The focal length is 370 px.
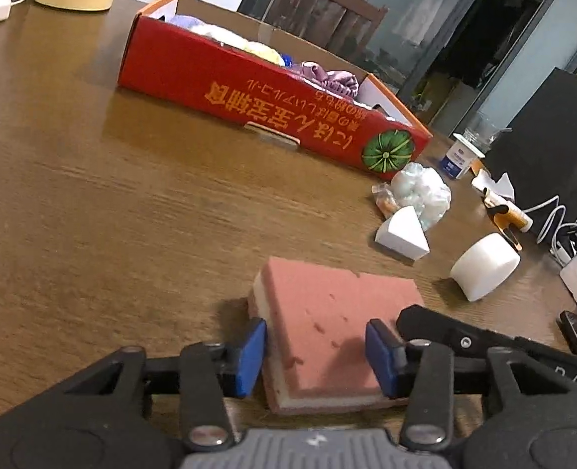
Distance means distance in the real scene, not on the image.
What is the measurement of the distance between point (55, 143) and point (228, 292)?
153 millimetres

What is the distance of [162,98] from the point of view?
31.0 cm

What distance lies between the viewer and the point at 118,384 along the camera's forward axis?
2.92 inches

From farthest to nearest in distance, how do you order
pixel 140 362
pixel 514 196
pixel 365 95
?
pixel 514 196
pixel 365 95
pixel 140 362

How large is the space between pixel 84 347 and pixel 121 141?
15.9cm

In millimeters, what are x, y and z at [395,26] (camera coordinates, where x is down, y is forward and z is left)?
(-1247, 1909, -617)

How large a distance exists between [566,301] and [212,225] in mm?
524

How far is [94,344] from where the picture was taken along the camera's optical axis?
0.441 ft

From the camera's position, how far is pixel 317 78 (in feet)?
1.55

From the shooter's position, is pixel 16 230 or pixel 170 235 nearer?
pixel 16 230

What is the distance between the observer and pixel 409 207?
0.30m

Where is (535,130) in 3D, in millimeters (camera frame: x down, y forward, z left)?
(-220, 627, -509)

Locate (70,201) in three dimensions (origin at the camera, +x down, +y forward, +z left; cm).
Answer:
(-1.8, 18.1, 12.1)

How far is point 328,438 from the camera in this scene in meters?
0.06

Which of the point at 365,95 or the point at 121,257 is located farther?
the point at 365,95

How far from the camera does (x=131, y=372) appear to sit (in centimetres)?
8.0

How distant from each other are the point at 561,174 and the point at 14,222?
74.2cm

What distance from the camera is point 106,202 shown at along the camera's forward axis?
0.19m

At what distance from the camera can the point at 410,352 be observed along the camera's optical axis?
10.0 cm

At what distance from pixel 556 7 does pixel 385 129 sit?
2617 millimetres

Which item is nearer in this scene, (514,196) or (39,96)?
(39,96)

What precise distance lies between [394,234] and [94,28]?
0.43 metres

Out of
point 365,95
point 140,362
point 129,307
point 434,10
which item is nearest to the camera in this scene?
point 140,362
